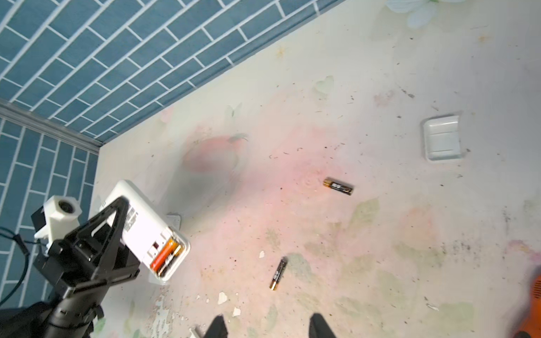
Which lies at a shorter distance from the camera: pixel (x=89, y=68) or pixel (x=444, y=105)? Pixel (x=444, y=105), I think.
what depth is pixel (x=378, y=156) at Its depth is about 0.347 m.
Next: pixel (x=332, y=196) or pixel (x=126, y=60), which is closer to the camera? It looks like pixel (x=332, y=196) is nearer.
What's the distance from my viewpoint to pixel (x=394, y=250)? The camera is 0.298 m from pixel (x=394, y=250).
